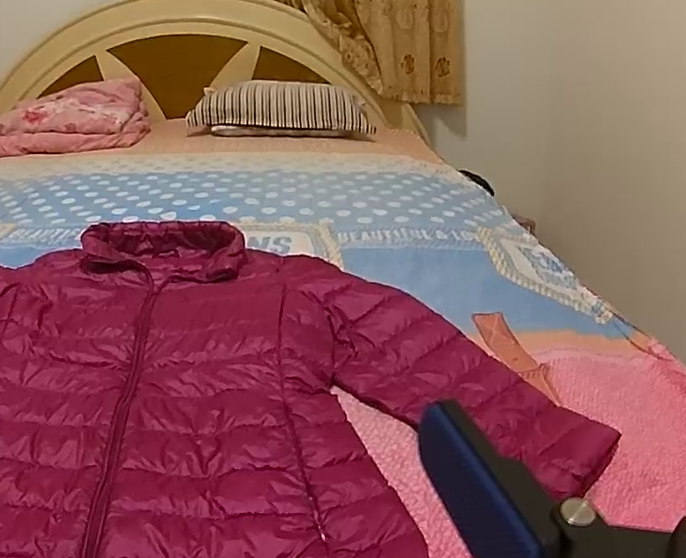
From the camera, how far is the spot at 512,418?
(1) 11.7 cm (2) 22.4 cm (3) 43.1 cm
3
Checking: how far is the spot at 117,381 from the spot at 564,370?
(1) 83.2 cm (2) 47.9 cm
2
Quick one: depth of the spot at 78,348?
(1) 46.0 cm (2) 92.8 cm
1
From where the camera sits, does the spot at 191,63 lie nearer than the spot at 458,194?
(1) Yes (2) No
2
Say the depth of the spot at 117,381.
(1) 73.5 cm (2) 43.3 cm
2
